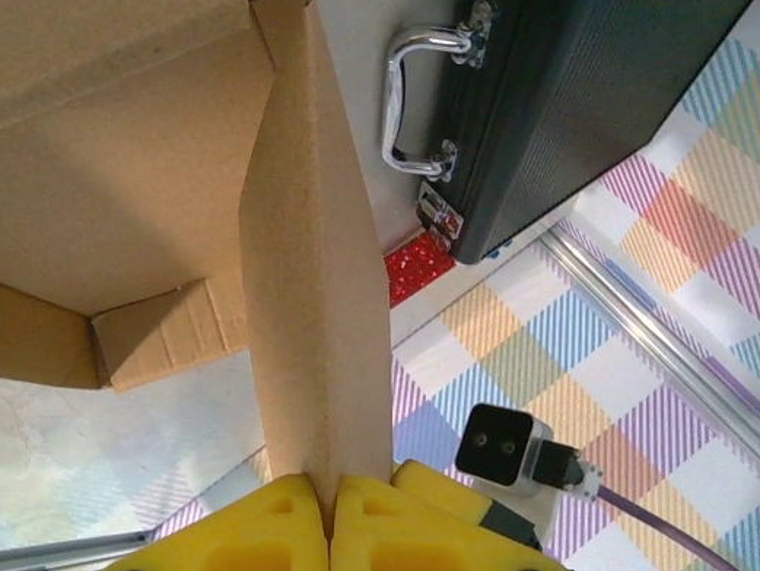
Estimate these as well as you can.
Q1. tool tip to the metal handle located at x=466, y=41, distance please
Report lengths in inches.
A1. 9.1

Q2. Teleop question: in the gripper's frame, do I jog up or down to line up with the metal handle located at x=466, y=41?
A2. up

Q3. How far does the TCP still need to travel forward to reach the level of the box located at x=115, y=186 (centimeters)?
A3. 10.7

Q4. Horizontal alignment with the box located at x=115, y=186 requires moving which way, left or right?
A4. left

